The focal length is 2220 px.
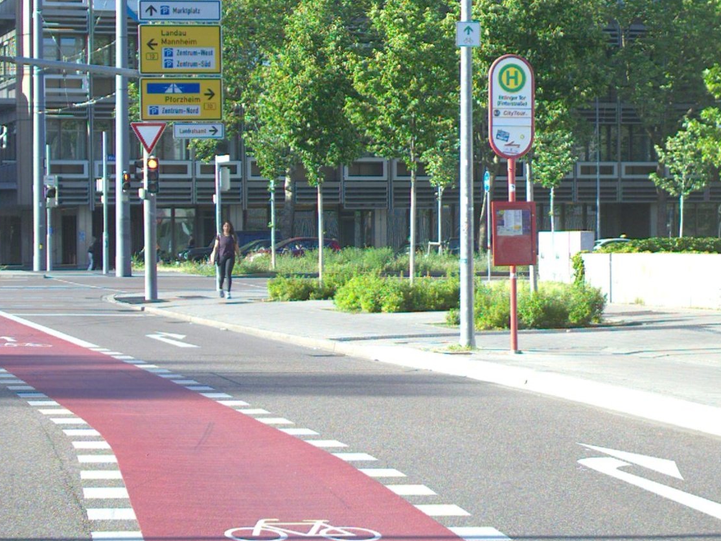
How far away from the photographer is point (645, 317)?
34591mm

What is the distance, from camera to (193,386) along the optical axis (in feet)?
71.4

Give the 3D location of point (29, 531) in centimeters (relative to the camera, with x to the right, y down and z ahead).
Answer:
(-166, 130, 1115)

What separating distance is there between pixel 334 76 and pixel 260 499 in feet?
114

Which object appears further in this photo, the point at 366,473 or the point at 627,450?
the point at 627,450

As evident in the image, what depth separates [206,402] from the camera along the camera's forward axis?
1991 centimetres

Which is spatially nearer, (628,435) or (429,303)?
(628,435)

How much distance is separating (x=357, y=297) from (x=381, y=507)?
29.4m

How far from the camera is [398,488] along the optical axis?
1331cm

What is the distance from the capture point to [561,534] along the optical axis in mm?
11303

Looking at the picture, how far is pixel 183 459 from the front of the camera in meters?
14.8

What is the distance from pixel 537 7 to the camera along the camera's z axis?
33653mm

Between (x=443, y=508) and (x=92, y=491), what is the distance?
2.07 metres

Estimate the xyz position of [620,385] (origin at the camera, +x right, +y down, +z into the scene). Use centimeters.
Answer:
(238, 104, 2028)

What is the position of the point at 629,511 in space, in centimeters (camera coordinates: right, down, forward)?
(150, 134, 1237)

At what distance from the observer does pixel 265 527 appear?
11357mm

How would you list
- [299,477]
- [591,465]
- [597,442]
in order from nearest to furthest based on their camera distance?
[299,477]
[591,465]
[597,442]

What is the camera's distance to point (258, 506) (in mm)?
12364

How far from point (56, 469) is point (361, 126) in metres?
34.1

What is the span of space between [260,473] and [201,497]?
1.30 metres

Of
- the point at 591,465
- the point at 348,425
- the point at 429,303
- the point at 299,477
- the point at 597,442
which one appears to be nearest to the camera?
the point at 299,477

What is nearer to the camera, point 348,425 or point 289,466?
point 289,466

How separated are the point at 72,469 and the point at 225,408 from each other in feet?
16.5
